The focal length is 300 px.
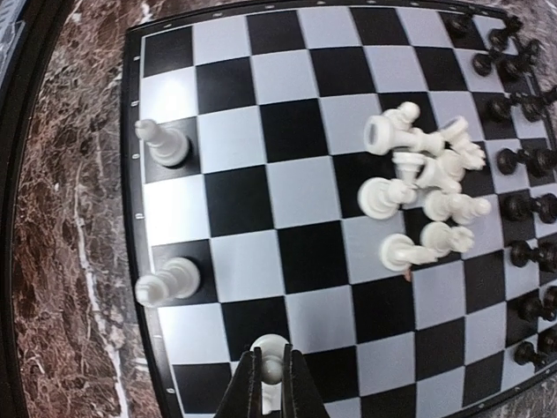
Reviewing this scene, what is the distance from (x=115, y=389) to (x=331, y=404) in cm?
13.3

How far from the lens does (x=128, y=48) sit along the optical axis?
0.499ft

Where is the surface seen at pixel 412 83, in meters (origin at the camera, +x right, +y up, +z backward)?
(0.075, 0.070, -0.149)

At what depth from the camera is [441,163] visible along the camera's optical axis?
13.6 centimetres

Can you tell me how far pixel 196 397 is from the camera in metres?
0.134

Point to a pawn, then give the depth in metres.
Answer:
(271, 361), 0.095 metres

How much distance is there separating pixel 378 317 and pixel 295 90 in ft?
0.401

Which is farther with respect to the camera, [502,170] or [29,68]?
[29,68]

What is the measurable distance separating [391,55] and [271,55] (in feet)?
0.228

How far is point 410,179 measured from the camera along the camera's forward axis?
135 millimetres

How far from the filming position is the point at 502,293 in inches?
5.44

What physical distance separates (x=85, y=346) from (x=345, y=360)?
159 millimetres

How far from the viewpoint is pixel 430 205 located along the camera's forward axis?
13.6cm

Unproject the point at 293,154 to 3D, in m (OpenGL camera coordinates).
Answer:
(0.007, 0.026, -0.145)

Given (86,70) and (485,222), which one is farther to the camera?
(86,70)

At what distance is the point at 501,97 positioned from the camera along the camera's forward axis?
0.472 feet

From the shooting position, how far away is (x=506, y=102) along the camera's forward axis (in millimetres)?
136
